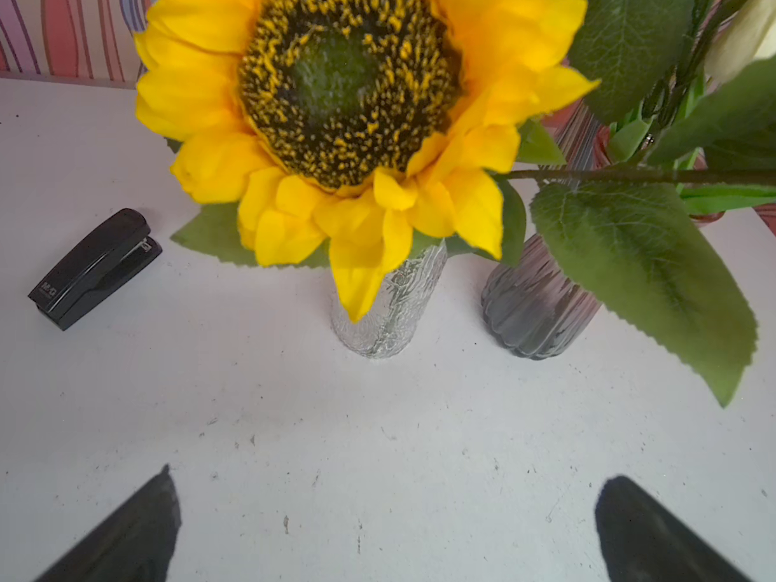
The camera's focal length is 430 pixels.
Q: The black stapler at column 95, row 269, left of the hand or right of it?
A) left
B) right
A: A)
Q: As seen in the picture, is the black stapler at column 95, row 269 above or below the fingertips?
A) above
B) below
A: A)
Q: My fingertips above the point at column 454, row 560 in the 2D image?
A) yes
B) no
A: A)
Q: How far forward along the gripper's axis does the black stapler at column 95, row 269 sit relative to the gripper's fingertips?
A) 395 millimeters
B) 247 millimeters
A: B)
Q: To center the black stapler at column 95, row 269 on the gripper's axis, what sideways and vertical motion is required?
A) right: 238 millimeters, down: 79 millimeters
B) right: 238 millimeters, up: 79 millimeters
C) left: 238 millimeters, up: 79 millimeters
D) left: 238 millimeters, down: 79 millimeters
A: D)
